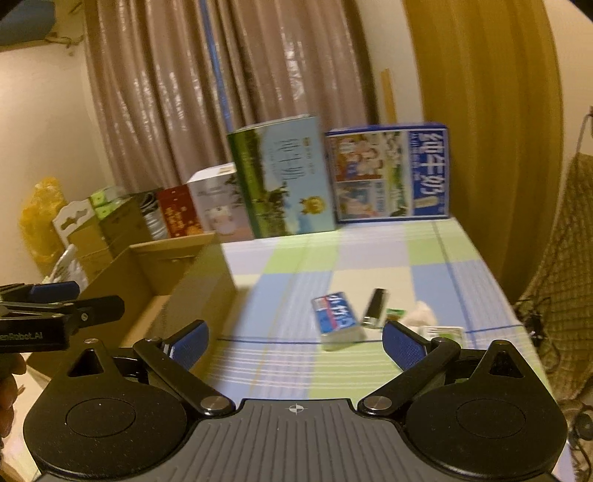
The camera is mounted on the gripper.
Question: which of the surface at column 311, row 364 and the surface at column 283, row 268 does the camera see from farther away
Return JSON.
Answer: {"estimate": "surface at column 283, row 268"}

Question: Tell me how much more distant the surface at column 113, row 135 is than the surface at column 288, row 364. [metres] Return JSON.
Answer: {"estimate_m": 1.213}

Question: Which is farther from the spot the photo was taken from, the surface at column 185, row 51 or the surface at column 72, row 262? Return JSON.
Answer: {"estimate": "surface at column 185, row 51"}

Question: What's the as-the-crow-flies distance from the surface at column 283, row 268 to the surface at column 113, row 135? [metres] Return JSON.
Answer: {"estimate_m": 1.881}

